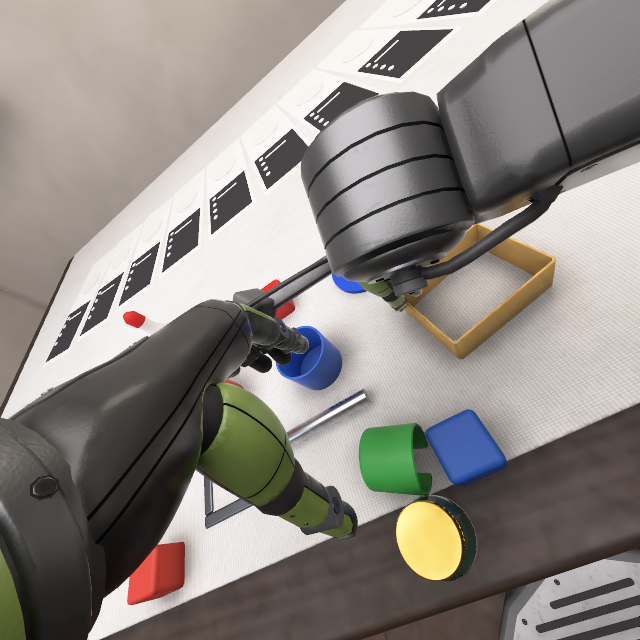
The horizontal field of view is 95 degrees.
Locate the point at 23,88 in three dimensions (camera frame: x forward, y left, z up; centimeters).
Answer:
(160.0, 163.4, 127.5)

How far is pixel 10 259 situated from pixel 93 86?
1459 millimetres

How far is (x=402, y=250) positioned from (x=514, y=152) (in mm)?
45

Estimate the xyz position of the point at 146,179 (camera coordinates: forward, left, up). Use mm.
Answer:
(2075, 1240, 1004)

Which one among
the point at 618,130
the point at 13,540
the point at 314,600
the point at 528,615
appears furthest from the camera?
the point at 528,615

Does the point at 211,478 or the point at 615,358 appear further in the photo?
the point at 615,358

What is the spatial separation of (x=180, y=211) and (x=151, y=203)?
1.349ft

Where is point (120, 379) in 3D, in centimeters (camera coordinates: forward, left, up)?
(7.4, 5.1, -1.5)

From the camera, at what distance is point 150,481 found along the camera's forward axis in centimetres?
6.5

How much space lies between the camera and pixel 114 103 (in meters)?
1.746

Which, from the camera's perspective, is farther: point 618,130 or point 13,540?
point 618,130

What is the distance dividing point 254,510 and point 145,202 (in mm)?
1532

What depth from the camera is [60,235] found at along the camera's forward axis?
7.132ft

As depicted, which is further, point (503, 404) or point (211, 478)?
point (503, 404)

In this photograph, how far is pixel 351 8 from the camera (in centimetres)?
116.8

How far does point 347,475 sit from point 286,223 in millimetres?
525

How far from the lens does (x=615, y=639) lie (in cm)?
48.0

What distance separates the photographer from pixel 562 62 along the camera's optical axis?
8.4 cm

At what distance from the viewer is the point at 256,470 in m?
0.096

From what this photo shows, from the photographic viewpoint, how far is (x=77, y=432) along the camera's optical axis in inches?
2.41

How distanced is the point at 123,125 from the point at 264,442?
2469 mm

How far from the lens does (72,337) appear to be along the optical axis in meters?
1.036

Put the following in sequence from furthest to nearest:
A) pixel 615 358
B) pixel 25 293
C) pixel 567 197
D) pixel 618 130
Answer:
pixel 25 293 > pixel 567 197 > pixel 615 358 > pixel 618 130
